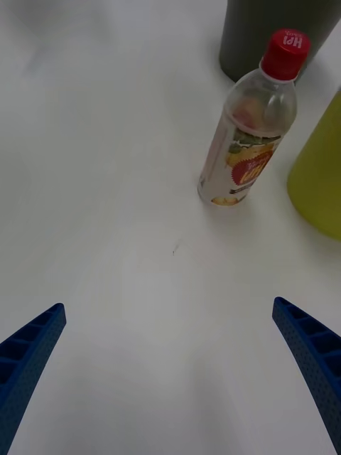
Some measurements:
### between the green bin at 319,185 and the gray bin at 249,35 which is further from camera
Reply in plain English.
Depth comparison of the green bin at 319,185 and the gray bin at 249,35: the farther is the gray bin.

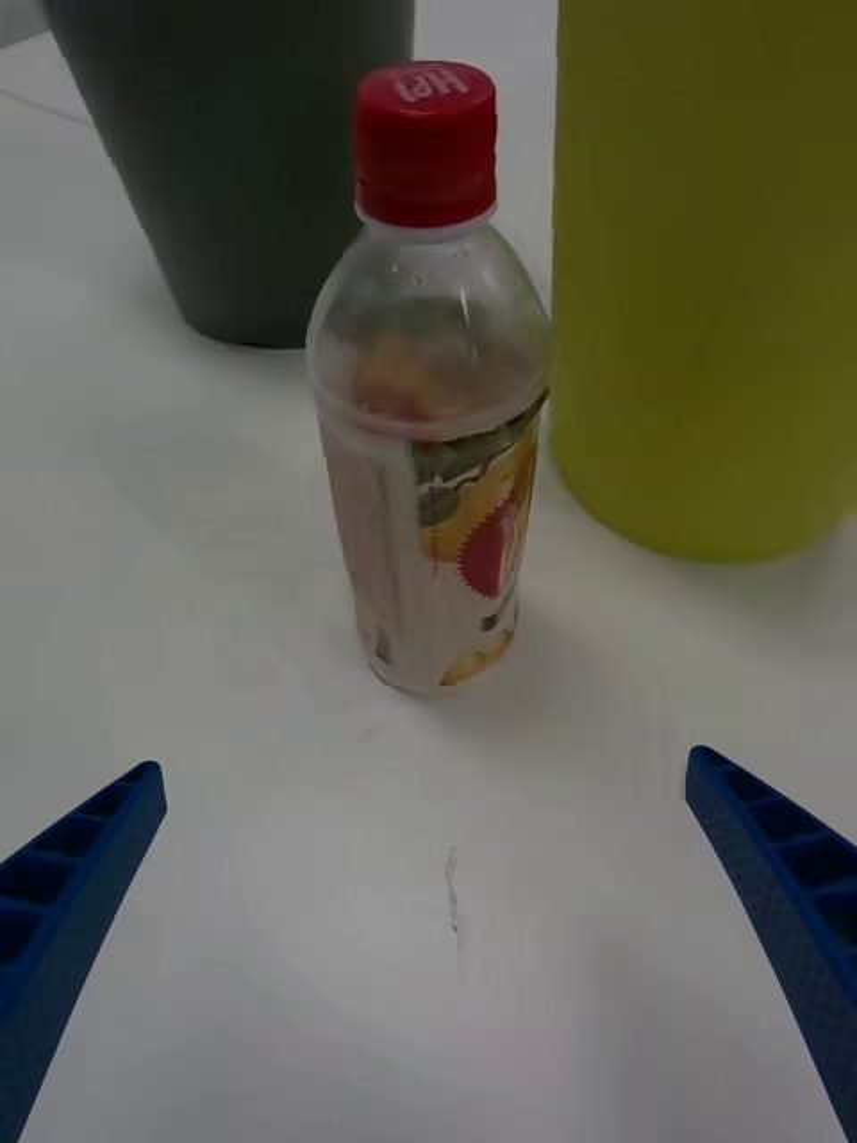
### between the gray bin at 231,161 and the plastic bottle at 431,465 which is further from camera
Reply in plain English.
Depth comparison of the gray bin at 231,161 and the plastic bottle at 431,465: the farther is the gray bin.

